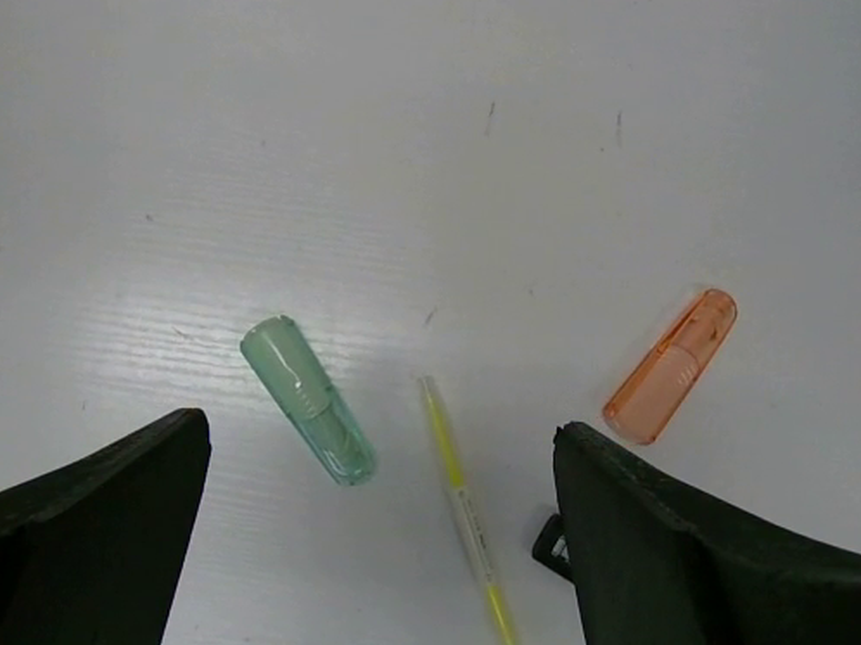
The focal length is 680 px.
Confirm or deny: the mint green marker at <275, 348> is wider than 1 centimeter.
yes

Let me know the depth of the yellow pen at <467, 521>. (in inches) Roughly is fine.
13 inches.

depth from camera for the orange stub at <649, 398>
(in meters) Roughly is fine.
The orange stub at <649, 398> sits about 0.32 meters away.

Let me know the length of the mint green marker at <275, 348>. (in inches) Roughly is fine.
Roughly 3 inches.

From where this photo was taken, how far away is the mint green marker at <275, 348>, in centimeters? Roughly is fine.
Depth: 31 centimeters.

